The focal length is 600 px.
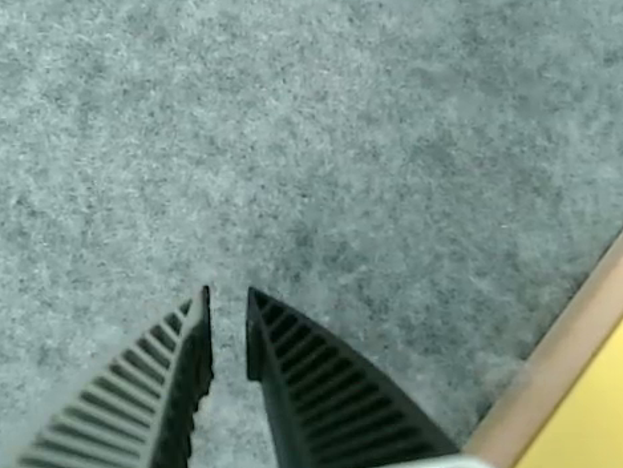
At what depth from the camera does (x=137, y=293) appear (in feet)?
0.528

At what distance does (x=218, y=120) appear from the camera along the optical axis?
0.163 m

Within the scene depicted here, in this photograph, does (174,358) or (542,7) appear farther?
(542,7)

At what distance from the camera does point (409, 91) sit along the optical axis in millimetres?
167

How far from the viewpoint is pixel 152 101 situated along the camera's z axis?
6.38 inches

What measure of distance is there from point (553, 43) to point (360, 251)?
0.258 ft

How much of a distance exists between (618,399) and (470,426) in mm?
37

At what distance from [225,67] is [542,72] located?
8.8cm

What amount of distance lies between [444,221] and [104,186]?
0.093 meters

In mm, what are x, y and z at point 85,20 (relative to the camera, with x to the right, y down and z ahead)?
(-62, -59, 162)

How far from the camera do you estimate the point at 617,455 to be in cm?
15.8

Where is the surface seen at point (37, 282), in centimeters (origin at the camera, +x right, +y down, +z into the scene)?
(-7.4, 1.3, 15.9)

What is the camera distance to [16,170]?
0.160 meters

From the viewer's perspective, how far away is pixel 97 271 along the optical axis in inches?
6.32

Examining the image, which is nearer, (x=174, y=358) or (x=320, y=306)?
(x=174, y=358)

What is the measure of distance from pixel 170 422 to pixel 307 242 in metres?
0.079

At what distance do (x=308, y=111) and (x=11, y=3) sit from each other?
0.087 m

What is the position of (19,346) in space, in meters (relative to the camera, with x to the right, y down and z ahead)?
(-0.079, 0.030, 0.159)

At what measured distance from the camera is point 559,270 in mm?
168

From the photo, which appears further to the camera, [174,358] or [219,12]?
[219,12]

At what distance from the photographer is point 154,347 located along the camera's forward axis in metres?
0.104
